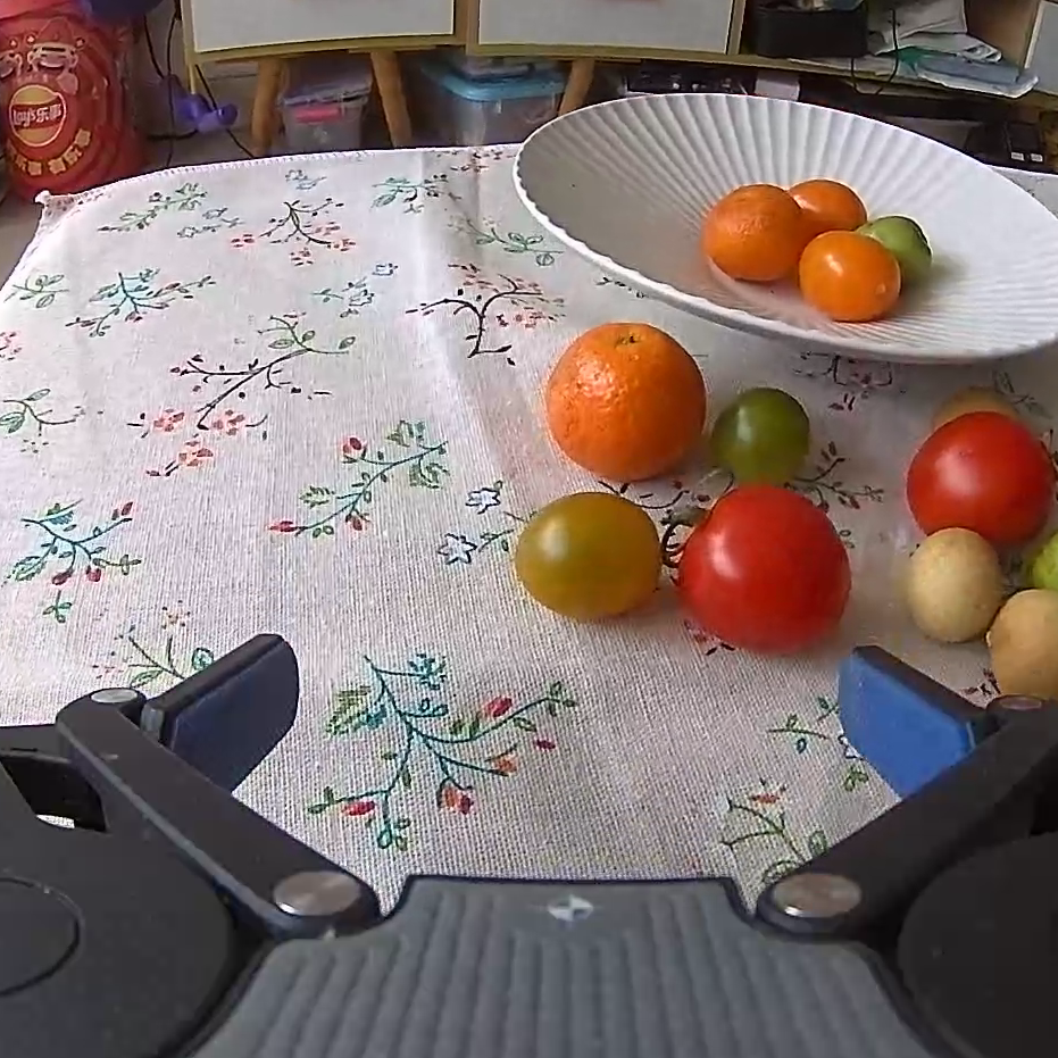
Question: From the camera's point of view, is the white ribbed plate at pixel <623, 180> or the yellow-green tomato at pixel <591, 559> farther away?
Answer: The white ribbed plate.

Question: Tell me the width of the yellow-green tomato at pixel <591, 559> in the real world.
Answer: 3.1 centimetres.

